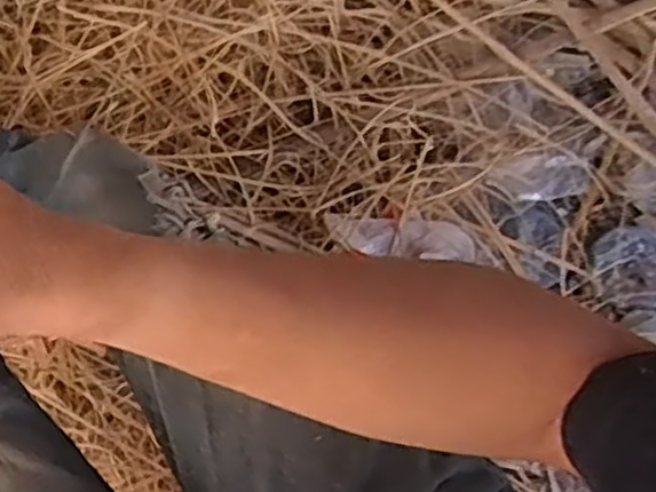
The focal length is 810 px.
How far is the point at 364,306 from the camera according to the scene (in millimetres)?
315

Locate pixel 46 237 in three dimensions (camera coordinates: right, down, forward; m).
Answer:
(-0.086, -0.003, 0.236)

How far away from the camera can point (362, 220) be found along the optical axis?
34.72 inches

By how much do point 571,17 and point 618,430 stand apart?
0.751 metres

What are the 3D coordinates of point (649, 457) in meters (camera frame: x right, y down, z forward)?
(0.109, 0.075, 0.312)

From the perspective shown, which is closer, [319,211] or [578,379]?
[578,379]

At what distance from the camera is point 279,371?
1.012 ft

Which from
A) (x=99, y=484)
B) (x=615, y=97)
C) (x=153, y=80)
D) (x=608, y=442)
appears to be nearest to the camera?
(x=608, y=442)

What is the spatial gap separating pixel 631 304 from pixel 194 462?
0.544 m

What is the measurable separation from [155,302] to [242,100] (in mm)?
675

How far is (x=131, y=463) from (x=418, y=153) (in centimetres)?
43.7

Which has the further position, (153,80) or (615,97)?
(615,97)

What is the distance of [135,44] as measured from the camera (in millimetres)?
875

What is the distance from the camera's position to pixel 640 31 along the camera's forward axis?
997 mm

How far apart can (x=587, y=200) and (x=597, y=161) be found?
43 millimetres

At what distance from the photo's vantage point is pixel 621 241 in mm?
938

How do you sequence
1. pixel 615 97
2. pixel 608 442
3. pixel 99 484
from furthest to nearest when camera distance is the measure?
pixel 615 97 → pixel 99 484 → pixel 608 442

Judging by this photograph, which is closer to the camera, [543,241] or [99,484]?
[99,484]

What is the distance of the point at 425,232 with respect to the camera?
888 mm

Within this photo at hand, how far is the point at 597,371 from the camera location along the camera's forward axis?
0.355 m

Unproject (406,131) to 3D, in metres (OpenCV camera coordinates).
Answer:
(0.076, -0.121, 0.914)

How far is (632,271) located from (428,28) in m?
0.351

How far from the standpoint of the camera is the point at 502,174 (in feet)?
3.041
